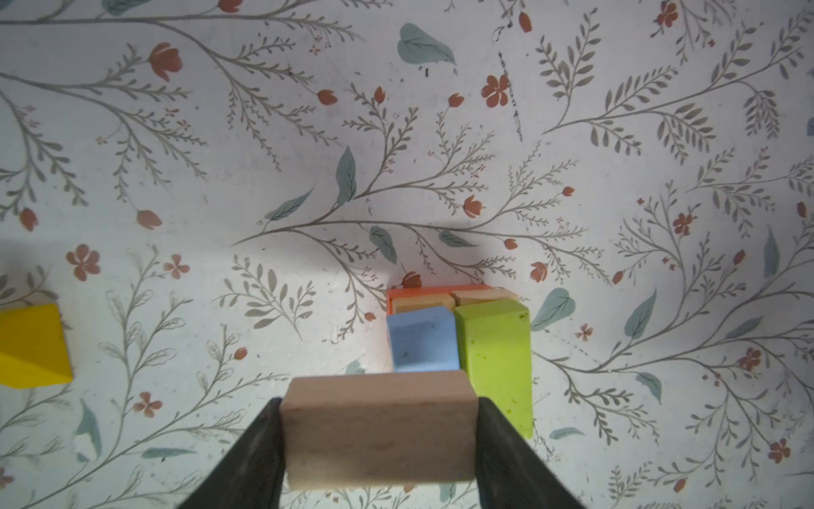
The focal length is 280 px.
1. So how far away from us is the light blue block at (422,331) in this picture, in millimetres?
123
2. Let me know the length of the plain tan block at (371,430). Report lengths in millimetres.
58
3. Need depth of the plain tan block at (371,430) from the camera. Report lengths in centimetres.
8.6
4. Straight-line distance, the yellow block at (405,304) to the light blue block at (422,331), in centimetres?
1.9
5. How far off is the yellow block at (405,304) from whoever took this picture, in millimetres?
139
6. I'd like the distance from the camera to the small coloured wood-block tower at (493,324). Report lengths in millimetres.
125
